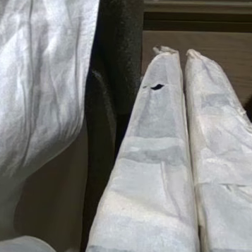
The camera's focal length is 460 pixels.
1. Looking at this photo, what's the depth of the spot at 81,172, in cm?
approximately 42.2 cm
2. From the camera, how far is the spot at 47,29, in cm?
approximately 23.1 cm
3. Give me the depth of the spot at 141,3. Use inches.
approximately 21.8 in
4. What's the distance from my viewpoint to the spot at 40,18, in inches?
approximately 9.0 in
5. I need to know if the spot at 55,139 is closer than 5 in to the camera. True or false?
false
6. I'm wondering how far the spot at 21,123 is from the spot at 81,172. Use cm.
approximately 22.1 cm
